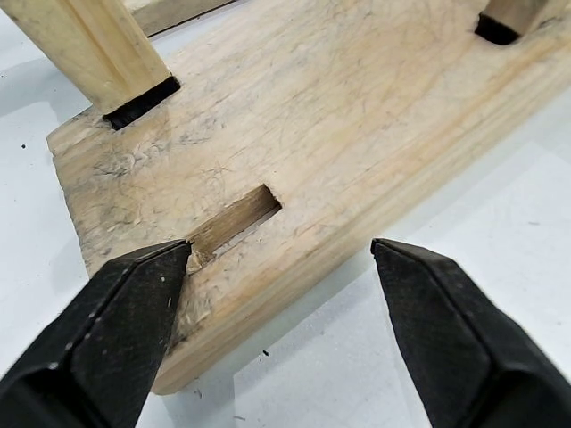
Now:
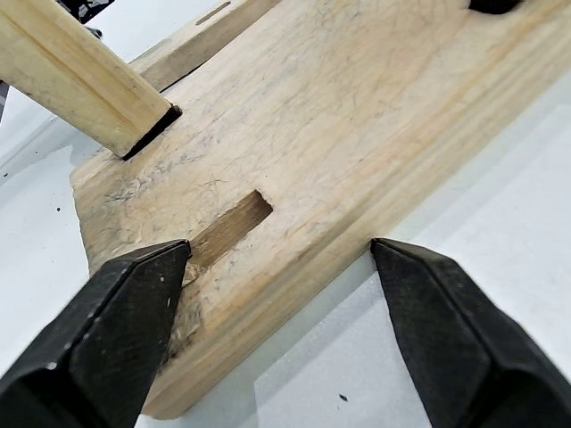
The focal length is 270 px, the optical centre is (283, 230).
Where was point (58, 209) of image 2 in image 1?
[23, 145]
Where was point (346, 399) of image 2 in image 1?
[266, 352]
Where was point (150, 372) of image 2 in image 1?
on the gripper
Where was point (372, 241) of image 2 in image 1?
on the gripper
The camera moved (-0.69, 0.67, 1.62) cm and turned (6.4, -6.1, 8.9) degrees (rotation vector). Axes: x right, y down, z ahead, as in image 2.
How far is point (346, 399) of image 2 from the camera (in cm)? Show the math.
Match in image 1: (266, 352)
Lens distortion: small
With the camera's turn undone = (266, 352) rotated by (-6.4, 6.1, -8.9) degrees = (317, 390)
Disparity in x = 317 - 346 = -29 px
Pixels from centre = 317 - 283 = 34 px
Depth = (focal length * move right - pixels from centre * move ahead) / disparity = (270 * (-0.69) - 34 * 1.62) / (-29) = (-186.3 - 55.08) / (-29) = -241.38 / (-29) = 8.3 cm
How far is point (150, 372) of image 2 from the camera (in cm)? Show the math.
Match in image 1: it moves with the camera, so can't triangulate
Depth ~ 7.2 cm
